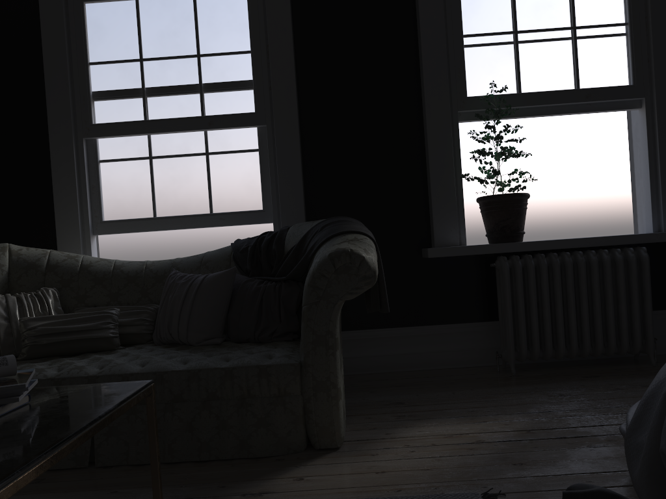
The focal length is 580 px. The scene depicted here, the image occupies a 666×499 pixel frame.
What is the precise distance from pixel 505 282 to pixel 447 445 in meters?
1.62

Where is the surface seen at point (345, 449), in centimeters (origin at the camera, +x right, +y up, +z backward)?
(6, -89, -271)

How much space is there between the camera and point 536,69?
13.9 feet

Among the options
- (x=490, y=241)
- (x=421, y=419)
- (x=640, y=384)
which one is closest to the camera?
(x=421, y=419)

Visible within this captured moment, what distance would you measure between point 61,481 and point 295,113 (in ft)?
9.20

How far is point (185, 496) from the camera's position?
2.30 metres

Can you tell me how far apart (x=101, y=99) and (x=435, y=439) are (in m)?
3.38

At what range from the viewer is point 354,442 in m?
2.80

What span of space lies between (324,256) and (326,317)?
0.93ft

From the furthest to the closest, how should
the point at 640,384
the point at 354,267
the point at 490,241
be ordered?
1. the point at 490,241
2. the point at 640,384
3. the point at 354,267

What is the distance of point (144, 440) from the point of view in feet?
8.83

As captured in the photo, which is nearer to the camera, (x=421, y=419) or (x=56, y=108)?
(x=421, y=419)

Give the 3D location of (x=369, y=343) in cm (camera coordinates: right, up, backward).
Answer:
(27, -62, -435)

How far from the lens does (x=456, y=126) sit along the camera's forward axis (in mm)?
4230

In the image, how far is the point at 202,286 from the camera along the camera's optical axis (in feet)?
11.0

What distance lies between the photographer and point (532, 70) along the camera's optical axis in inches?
167

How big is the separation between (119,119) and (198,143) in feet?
1.95

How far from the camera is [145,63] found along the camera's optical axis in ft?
14.0

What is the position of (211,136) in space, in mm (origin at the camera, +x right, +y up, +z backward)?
(-912, 940, -4337)

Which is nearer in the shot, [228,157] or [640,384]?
[640,384]

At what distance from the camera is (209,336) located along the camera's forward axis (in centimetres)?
326

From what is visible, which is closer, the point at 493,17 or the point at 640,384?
the point at 640,384

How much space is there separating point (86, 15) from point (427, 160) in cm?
275
